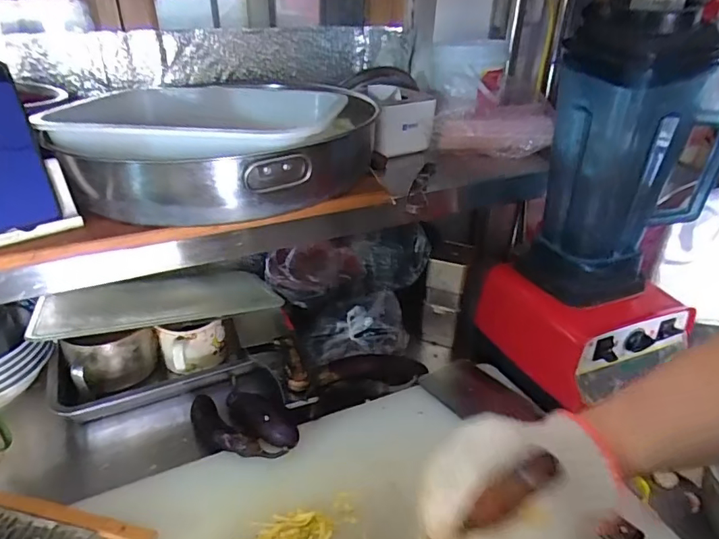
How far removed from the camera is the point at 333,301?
0.825 metres

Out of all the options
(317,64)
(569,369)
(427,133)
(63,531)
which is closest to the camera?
(63,531)

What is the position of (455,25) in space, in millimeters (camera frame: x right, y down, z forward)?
(170, -437, 923)

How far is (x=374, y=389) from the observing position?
71.4 centimetres

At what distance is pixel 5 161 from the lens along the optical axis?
1.544 ft

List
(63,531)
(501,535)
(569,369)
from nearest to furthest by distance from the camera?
(501,535) < (63,531) < (569,369)

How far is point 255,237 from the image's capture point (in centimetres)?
57.3

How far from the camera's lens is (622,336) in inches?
25.57

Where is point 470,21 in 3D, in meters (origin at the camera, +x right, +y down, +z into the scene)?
(0.204, -0.459, 0.955)

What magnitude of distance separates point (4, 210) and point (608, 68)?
638 millimetres

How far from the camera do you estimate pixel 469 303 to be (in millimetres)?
789

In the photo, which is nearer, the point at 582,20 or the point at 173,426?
the point at 173,426

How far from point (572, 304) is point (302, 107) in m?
0.457

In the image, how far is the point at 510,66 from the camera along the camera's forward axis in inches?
35.45

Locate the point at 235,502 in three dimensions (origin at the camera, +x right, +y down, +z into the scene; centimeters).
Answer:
(-14.1, 26.7, 54.8)

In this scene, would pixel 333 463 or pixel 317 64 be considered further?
pixel 317 64

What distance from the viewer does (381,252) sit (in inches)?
34.99

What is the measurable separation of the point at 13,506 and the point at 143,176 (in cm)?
40.7

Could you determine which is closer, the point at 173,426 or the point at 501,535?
the point at 501,535

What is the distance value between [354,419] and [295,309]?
22.3cm

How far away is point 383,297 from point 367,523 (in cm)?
37.9

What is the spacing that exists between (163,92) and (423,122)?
1.228ft

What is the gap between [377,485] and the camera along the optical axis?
0.584 meters
